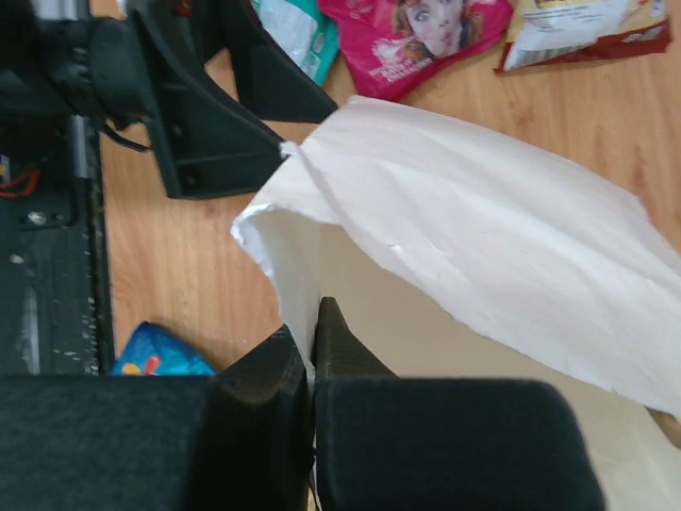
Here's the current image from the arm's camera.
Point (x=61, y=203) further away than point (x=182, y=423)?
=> Yes
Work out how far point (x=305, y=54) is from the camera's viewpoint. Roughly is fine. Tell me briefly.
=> I'd estimate 42 cm.
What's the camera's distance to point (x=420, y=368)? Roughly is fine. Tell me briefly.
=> Maybe 43 cm.
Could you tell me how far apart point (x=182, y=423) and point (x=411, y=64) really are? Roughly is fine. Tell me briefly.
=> Estimated: 43 cm.
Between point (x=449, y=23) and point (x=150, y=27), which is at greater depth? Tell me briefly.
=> Probably point (x=449, y=23).
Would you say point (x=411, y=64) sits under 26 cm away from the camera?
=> No
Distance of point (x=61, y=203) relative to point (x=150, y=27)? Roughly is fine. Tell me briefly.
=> approx 34 cm
